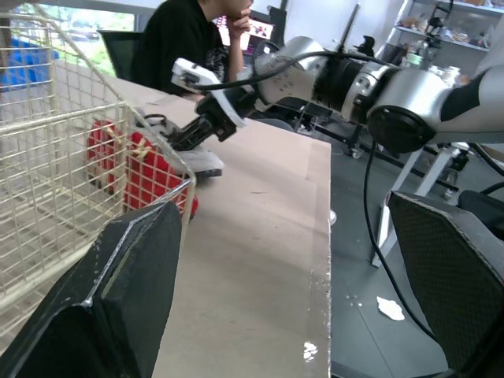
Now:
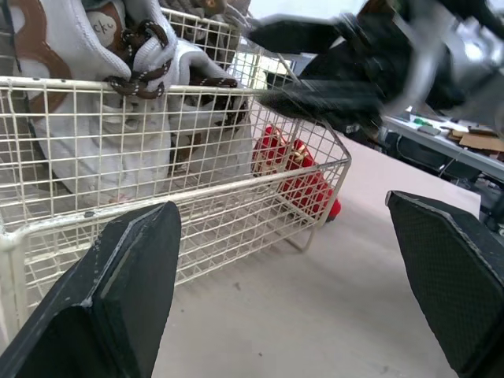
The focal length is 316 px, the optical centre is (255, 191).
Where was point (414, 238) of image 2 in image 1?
on the gripper
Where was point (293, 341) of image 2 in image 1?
out of view
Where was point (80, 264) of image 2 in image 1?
on the gripper
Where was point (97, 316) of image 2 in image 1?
on the gripper
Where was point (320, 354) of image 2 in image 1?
out of view
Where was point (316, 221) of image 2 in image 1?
hidden
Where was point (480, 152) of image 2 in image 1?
hidden
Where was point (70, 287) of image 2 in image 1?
on the gripper
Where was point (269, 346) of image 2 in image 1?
out of view
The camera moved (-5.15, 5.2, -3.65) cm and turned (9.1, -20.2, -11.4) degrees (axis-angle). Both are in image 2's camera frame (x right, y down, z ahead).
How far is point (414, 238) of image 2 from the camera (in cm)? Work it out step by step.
In image 1: it moves with the camera, so can't triangulate
Estimated depth ≈ 8.5 cm
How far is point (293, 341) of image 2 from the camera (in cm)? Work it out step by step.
In image 1: out of view, so can't triangulate
Estimated depth ≈ 22.0 cm
